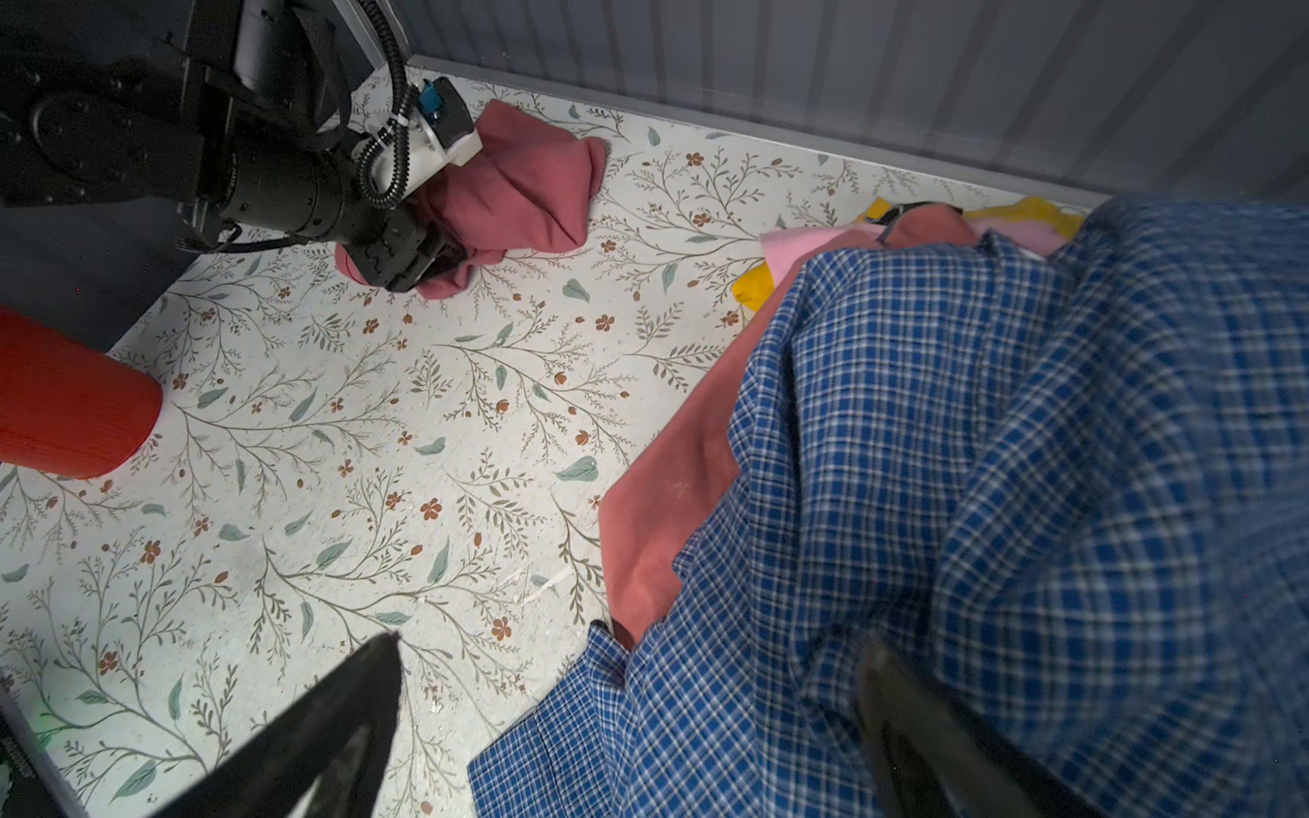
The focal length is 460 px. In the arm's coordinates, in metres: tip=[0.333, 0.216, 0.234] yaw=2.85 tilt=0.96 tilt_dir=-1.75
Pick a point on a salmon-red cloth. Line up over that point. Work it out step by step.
Salmon-red cloth: pixel (670, 489)
Spot straight below the gripper: (669, 659)
Offset right in the picture: about 0.002 m
Offset up in the picture: about 0.071 m
Picture right, in the arm's axes = (cos(yaw), sin(yaw)) = (cos(2.85), sin(2.85)) = (-0.958, 0.287)
Picture up, in the arm's axes = (-sin(yaw), cos(yaw)) = (-0.287, -0.958)
Move = offset right * picture right + offset up * picture up = 0.002 * (-0.958, 0.287) + 0.071 * (-0.287, -0.958) = (-0.022, -0.067) m
New position = tip + move = (0.333, 0.216) + (-0.022, -0.067) = (0.311, 0.149) m
Length of the move = sqrt((-0.022)^2 + (-0.067)^2) = 0.071 m
Already lined up (within 0.02 m)? 0.071 >= 0.02, so no
